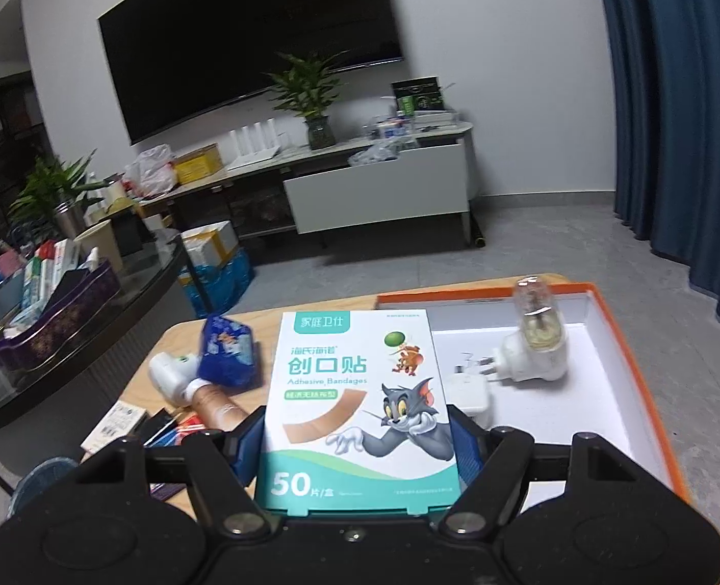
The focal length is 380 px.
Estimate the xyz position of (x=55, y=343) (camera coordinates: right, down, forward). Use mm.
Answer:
(-464, 67, 437)

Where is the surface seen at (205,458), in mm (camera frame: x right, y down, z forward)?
(-36, 38, 77)

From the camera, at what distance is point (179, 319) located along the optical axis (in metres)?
0.760

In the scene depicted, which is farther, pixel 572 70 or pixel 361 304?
pixel 572 70

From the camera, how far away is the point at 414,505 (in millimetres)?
98

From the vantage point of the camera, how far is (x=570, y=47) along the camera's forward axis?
119.2cm

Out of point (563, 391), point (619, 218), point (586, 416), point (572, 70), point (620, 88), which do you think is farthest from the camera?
point (619, 218)

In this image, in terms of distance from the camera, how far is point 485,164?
1.608m

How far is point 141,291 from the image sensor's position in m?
0.564

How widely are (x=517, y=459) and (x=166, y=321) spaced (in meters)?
0.754

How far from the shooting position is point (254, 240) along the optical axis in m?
1.740

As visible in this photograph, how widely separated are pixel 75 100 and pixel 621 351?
260.6cm

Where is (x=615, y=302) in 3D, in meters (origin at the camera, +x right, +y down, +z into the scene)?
(0.777, 0.015, 0.966)

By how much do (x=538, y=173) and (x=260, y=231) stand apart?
4.191ft

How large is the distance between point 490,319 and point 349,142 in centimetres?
119.1

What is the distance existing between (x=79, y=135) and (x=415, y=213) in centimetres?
204.5

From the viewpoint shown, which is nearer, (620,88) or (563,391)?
(563,391)

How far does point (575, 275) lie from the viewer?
1.128 meters

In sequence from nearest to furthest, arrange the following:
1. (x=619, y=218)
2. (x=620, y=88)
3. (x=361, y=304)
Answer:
(x=361, y=304) < (x=620, y=88) < (x=619, y=218)

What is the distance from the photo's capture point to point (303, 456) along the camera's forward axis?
11.1 centimetres

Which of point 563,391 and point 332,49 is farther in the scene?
point 332,49

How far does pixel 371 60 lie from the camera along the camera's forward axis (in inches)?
53.62

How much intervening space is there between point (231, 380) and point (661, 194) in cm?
146.6
